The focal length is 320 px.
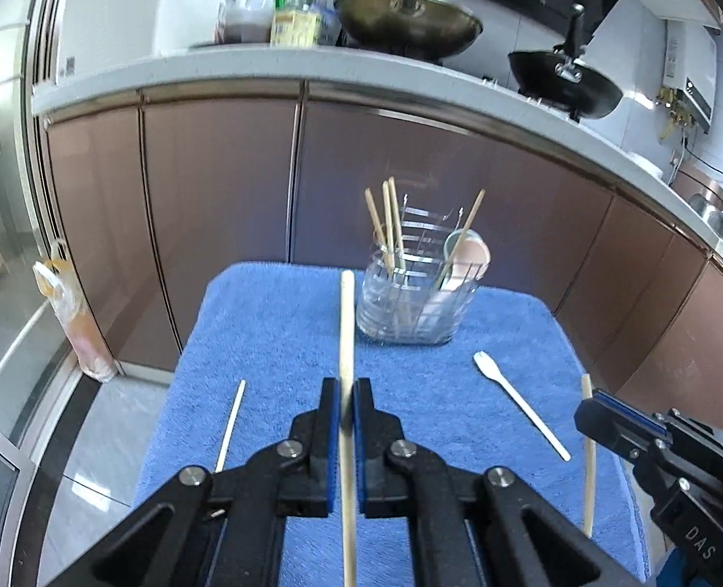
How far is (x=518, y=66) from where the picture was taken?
559 millimetres

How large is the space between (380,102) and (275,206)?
21.8cm

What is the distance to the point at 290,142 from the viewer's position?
402mm

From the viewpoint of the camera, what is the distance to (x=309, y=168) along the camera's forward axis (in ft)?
1.402

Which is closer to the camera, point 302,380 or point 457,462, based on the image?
point 457,462

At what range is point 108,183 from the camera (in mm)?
400

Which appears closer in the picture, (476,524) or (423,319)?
(476,524)

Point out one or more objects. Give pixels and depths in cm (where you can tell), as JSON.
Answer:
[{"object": "grey counter", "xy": [300, 66], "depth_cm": 32.9}, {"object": "wooden chopstick", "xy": [347, 316]}, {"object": "plastic bag", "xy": [73, 316]}, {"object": "white plastic fork", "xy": [522, 407], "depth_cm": 34.8}, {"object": "clear utensil holder", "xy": [414, 306]}, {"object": "blue towel", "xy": [269, 337], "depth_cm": 38.4}]

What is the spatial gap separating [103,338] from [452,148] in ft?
2.967

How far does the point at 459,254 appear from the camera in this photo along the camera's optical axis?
0.375m

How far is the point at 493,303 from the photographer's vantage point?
0.520 meters

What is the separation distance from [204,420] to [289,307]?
200mm

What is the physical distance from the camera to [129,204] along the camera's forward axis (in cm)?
43.0

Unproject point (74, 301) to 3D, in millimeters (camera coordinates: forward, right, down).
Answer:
(541, -705, 13)

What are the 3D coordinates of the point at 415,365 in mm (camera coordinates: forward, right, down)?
(387, 68, 91)

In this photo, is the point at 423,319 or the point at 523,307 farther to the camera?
the point at 523,307

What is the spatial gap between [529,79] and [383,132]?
0.505 m

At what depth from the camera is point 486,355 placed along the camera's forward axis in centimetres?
40.9
